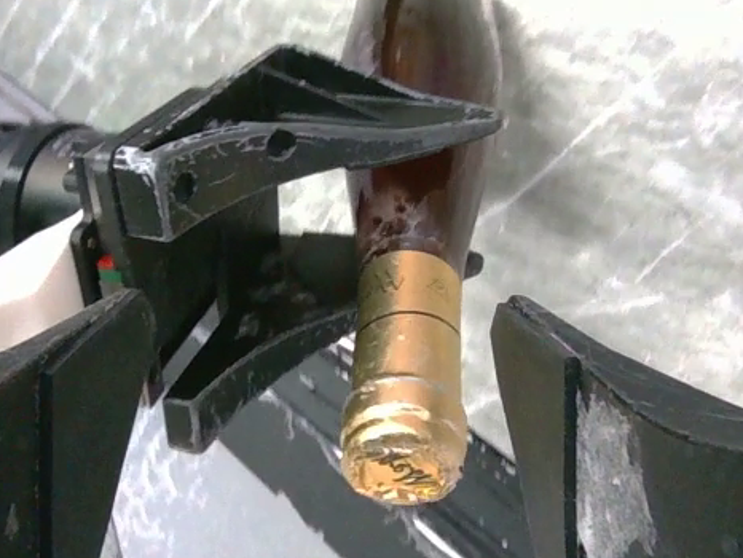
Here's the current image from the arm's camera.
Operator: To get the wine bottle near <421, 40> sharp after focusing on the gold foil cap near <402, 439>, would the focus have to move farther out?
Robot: yes
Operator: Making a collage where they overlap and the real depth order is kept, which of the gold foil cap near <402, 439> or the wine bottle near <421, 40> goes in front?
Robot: the gold foil cap
